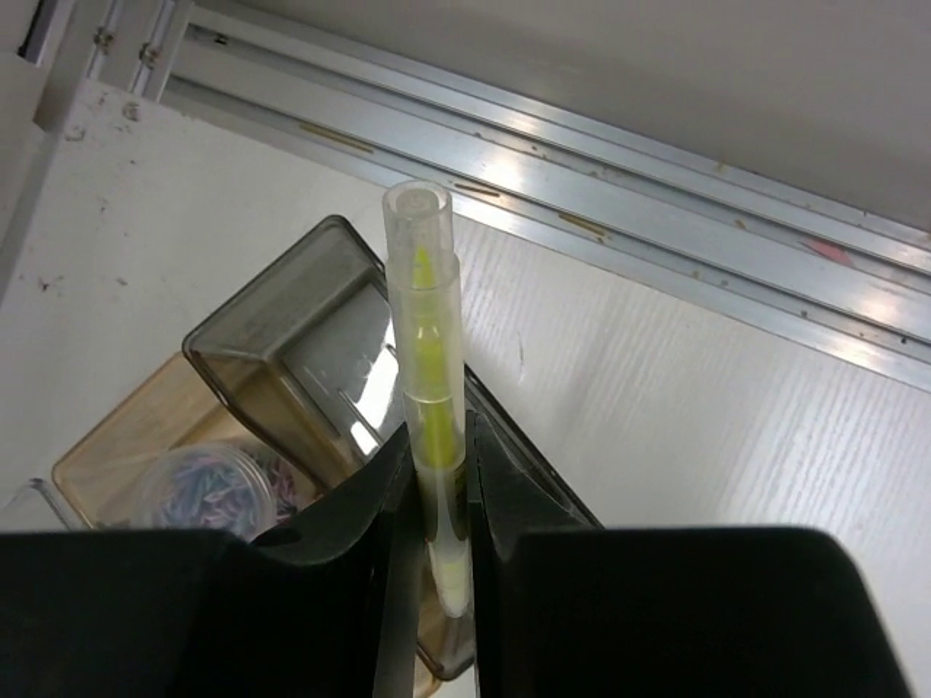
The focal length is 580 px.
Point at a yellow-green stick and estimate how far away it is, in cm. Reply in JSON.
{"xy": [415, 291], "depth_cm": 10.2}
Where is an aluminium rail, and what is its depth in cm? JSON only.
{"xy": [582, 162], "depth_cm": 28.6}
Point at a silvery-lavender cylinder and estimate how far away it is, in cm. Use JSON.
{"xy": [205, 487], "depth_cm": 23.3}
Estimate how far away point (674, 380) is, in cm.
26.3
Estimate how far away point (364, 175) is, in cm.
29.8
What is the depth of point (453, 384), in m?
0.11
